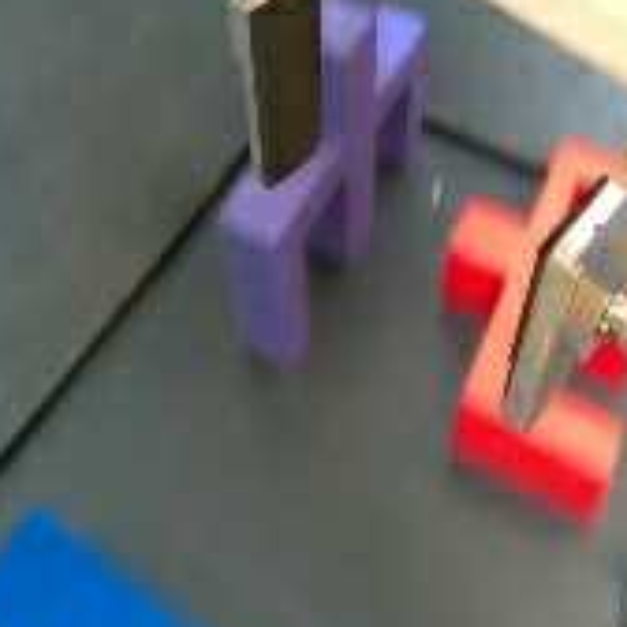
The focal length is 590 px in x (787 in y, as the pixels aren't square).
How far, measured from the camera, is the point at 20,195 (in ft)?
0.993

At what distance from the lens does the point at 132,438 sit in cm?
29.0

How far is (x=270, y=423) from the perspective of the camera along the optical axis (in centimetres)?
28.8

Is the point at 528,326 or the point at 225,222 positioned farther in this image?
the point at 225,222

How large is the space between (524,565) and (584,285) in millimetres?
157

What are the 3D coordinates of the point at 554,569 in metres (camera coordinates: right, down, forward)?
(0.104, 0.082, 0.238)

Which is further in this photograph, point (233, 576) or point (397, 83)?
point (397, 83)

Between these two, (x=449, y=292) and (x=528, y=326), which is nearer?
(x=528, y=326)

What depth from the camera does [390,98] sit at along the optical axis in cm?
32.3

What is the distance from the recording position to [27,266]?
0.985 feet

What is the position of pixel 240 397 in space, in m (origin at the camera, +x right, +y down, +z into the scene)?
(-0.036, 0.032, 0.298)

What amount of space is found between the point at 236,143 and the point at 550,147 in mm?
197

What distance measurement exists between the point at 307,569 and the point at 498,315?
12.5 centimetres

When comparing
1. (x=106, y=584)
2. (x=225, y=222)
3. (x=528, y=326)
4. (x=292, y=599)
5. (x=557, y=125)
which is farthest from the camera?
(x=557, y=125)

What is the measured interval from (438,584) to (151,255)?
0.681 feet

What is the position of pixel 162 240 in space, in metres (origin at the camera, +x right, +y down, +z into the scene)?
(-0.086, -0.031, 0.346)

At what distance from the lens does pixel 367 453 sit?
27.5 centimetres

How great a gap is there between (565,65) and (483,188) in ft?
0.240

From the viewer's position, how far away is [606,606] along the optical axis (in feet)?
0.750

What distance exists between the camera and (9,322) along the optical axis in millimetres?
292

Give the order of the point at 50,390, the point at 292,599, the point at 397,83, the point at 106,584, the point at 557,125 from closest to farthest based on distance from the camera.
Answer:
the point at 106,584 < the point at 292,599 < the point at 50,390 < the point at 397,83 < the point at 557,125

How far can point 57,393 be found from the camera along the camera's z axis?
0.308 meters

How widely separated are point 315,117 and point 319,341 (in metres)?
0.132
